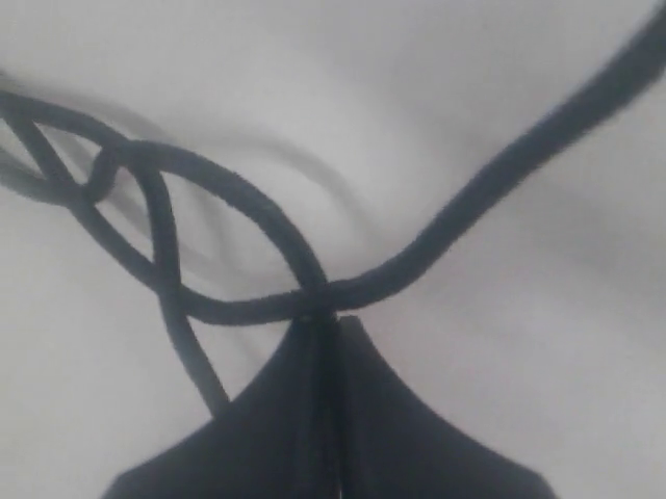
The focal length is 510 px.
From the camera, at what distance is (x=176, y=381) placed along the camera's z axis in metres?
0.186

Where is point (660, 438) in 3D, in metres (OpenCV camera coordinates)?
(0.098, 0.063, 0.154)

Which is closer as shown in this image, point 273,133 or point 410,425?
point 410,425

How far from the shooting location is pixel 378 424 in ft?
0.233

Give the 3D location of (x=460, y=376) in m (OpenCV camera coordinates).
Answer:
(0.041, 0.048, 0.163)

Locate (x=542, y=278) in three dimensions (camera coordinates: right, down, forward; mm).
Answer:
(62, 15, 152)

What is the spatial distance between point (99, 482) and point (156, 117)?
0.469ft

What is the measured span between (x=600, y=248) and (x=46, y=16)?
0.609 feet

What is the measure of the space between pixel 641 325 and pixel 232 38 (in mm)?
147

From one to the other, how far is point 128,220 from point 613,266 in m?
0.151

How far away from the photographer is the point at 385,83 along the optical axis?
0.493ft

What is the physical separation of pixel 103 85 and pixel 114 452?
0.135 m

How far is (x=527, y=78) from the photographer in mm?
143

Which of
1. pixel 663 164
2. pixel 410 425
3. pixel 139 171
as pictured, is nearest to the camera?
pixel 410 425

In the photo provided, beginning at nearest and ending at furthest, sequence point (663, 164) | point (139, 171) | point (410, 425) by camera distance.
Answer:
point (410, 425) < point (663, 164) < point (139, 171)

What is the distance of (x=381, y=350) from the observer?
0.166 metres

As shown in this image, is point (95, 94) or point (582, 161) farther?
point (95, 94)

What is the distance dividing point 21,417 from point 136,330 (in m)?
0.066

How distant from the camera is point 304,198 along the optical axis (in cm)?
16.1

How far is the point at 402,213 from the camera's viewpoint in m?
0.156

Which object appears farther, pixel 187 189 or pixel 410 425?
pixel 187 189

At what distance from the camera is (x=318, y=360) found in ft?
0.309

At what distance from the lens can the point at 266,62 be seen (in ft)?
0.512
